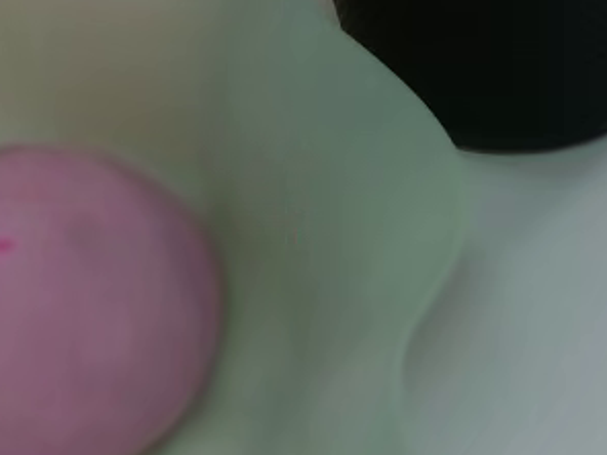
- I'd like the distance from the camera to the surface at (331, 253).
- 8.6 inches
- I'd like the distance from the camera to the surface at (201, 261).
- 9.2 inches
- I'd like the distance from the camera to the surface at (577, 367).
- 9.3 inches
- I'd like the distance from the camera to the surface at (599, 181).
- 9.9 inches
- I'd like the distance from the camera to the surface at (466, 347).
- 9.6 inches
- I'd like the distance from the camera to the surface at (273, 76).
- 9.0 inches
